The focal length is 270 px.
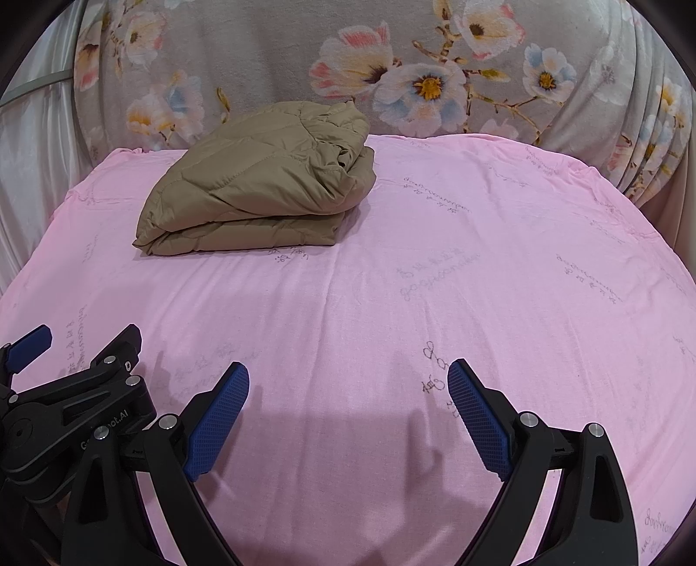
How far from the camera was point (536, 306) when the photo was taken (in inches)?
7.42

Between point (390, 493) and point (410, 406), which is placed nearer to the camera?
point (390, 493)

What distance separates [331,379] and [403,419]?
4.7 cm

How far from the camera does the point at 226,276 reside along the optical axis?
0.224 meters

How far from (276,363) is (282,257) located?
0.116m

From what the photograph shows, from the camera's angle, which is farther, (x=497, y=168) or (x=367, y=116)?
(x=367, y=116)

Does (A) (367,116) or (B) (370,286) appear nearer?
(B) (370,286)

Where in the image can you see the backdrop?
[283, 57]

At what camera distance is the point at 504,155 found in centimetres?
49.5

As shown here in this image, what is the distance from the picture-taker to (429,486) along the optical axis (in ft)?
0.339

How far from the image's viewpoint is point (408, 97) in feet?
1.568

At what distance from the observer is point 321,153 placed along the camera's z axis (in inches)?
9.81

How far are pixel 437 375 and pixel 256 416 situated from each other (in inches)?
4.24

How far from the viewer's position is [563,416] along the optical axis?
118mm

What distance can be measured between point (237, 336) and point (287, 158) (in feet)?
0.531

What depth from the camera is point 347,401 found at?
141 millimetres

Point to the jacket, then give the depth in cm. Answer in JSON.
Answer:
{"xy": [261, 183], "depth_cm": 20.7}

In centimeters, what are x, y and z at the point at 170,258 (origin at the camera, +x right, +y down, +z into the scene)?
(-19.7, -3.7, 24.8)

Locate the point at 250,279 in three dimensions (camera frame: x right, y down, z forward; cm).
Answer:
(-8.4, -1.1, 21.9)
